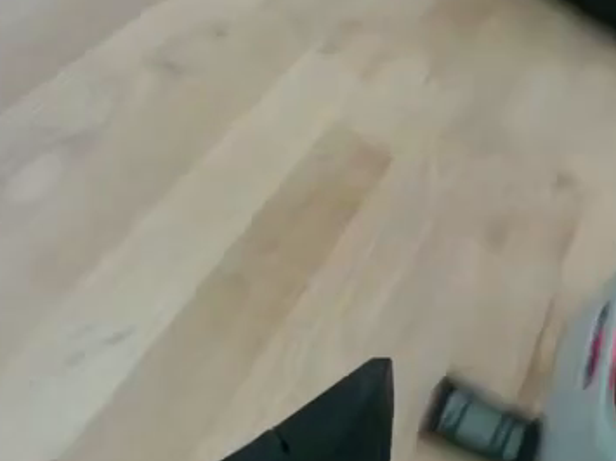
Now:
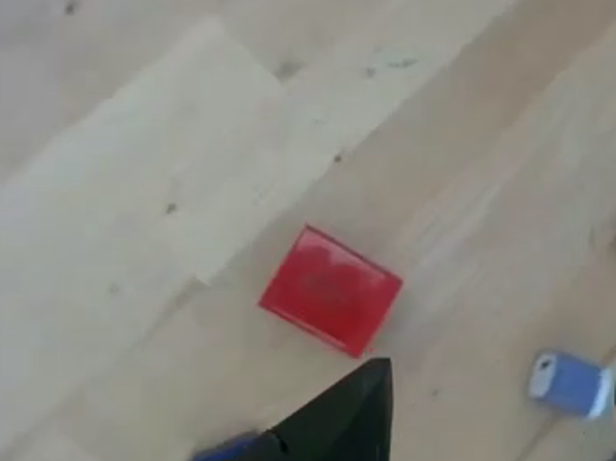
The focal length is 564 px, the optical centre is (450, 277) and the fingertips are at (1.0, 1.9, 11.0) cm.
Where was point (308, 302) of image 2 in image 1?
out of view
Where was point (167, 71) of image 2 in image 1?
out of view
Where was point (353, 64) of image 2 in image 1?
[49, 358]
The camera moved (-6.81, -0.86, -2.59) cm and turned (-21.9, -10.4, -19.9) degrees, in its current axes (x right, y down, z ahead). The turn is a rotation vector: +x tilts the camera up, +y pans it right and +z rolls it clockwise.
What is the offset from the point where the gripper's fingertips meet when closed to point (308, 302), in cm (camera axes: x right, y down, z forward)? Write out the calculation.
Match in image 1: out of view, so can't triangulate
Estimated depth ~ 25.7 cm
Right of the camera = (x - centre x) * depth / focal length = (308 - 450) * 25.7 / 564 = -6.5 cm
Down from the camera = (y - centre y) * depth / focal length = (302 - 277) * 25.7 / 564 = 1.1 cm
Offset = (right, down, depth) - fingertips = (-6.5, 1.1, 25.7) - (1.0, 1.9, 11.0) = (-7.5, -0.8, 14.7) cm
Is that point where the fingertips would close? no
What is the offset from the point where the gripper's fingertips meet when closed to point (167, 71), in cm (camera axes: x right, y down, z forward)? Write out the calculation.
Match in image 1: out of view, so can't triangulate
Estimated depth ~ 26.6 cm
Right of the camera ~ -13.5 cm
Down from the camera ~ -9.8 cm
Offset = (right, down, depth) - fingertips = (-13.5, -9.8, 26.6) - (1.0, 1.9, 11.0) = (-14.5, -11.7, 15.6) cm
Is that point where the fingertips would close? no
